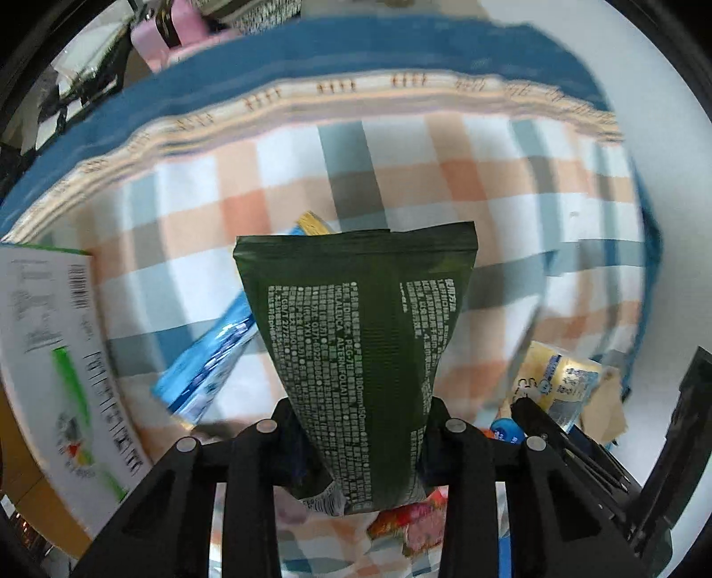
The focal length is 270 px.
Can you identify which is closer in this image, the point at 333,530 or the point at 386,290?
the point at 386,290

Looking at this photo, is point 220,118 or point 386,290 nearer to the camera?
point 386,290

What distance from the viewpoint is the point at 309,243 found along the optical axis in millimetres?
82

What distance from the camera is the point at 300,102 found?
149mm

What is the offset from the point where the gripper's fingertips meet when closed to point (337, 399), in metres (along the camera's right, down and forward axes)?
(-0.006, -0.009, -0.061)

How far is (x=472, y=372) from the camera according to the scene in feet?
0.601

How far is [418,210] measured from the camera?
166 mm

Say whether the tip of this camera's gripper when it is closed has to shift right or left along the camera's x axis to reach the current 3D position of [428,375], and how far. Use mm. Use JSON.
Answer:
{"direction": "right", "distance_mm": 20}

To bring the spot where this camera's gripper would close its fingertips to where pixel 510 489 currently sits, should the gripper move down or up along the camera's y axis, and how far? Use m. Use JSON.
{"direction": "down", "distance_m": 0.021}

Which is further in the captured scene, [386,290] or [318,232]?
[318,232]

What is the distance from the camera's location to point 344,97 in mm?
152

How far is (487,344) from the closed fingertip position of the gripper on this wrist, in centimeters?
10.7

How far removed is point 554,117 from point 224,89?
285 millimetres

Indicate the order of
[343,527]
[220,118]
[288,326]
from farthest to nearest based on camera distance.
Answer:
[343,527], [220,118], [288,326]

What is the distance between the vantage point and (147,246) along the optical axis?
14.1 cm

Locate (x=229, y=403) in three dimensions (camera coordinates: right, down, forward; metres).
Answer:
(-0.089, 0.069, 0.163)

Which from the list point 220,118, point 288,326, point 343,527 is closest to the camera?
point 288,326

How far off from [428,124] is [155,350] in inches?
9.74

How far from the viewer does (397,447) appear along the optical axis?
72 millimetres

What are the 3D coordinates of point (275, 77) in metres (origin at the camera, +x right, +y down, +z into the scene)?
(-0.061, -0.163, 0.140)

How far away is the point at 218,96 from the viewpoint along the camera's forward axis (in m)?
0.135

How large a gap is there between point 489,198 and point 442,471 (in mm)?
172

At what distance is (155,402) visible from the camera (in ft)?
0.498

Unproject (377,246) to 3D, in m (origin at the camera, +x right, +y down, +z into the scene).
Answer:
(0.006, -0.017, 0.081)

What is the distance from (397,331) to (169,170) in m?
0.184

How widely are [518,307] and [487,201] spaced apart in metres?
0.083

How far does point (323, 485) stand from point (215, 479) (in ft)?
0.116
